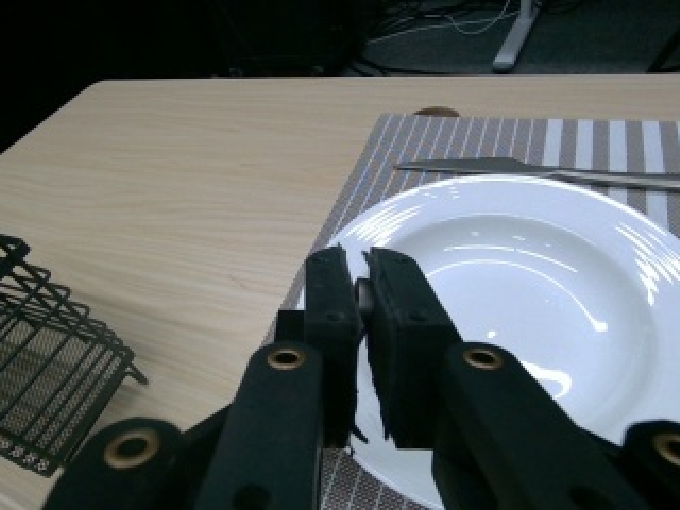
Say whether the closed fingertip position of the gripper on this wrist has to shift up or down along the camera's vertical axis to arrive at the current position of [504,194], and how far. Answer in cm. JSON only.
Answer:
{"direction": "up", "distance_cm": 4.6}

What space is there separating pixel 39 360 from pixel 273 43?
167.3cm

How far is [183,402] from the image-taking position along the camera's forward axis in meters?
0.285

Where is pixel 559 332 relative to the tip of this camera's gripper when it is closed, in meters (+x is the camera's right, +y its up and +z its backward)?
(0.120, -0.037, -0.152)

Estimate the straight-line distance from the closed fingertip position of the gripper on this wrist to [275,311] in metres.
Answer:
0.215

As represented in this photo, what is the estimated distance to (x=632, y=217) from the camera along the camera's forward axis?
0.270m

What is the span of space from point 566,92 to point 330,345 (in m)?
0.437

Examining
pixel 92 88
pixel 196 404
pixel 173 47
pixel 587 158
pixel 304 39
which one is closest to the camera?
pixel 196 404

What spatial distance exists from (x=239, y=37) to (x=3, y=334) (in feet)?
5.486

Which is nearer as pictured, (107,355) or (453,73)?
(107,355)

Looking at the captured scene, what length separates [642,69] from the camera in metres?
1.474

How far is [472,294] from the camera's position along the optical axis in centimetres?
29.2

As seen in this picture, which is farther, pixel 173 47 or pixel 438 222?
pixel 173 47

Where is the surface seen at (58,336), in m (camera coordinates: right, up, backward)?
(-0.215, -0.062, -0.339)

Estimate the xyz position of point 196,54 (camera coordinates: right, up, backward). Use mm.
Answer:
(-510, 713, -1609)

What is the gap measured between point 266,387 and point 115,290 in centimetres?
34.8

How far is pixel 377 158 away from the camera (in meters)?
0.414

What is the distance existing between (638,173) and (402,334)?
33.0 cm

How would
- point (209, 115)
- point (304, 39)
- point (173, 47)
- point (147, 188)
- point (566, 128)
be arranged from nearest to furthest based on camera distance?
point (566, 128) < point (147, 188) < point (209, 115) < point (173, 47) < point (304, 39)

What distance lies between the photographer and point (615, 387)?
23.3cm

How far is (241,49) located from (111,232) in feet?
5.201

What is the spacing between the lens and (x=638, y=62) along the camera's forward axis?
4.921 ft

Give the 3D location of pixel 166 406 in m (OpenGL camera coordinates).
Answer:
(-0.109, -0.096, -0.285)

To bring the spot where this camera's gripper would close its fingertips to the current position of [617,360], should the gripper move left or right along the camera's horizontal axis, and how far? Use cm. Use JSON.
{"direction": "right", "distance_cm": 13.8}

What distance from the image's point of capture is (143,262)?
0.383 m

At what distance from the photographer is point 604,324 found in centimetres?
25.8
